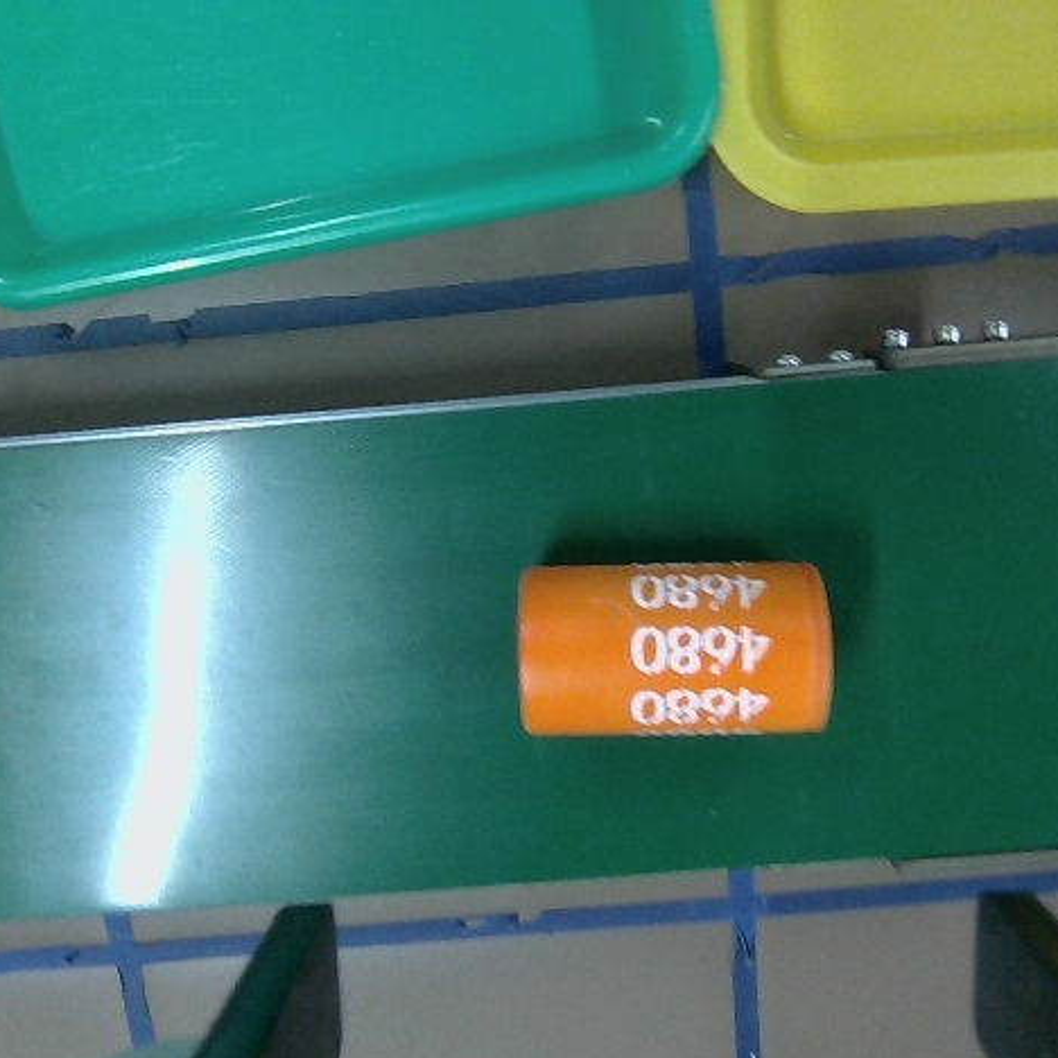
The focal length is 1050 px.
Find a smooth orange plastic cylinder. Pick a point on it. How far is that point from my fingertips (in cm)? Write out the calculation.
Where the fingertips would meet: pixel (649, 921), depth ≈ 16.0 cm
Smooth orange plastic cylinder: pixel (629, 649), depth ≈ 27.4 cm
Ahead = object depth - fingertip depth = 27.4 - 16.0 = 11.4 cm
Right of the fingertips ≈ 0.3 cm
Down from the fingertips ≈ -3.0 cm
Straight-line distance = sqrt(ahead^2 + right^2 + down^2) = sqrt(11.4^2 + 0.3^2 + (-3.0)^2) = 11.8 cm
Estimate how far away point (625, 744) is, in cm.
31.6
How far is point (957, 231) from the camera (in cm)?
35.0
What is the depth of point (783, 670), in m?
0.272
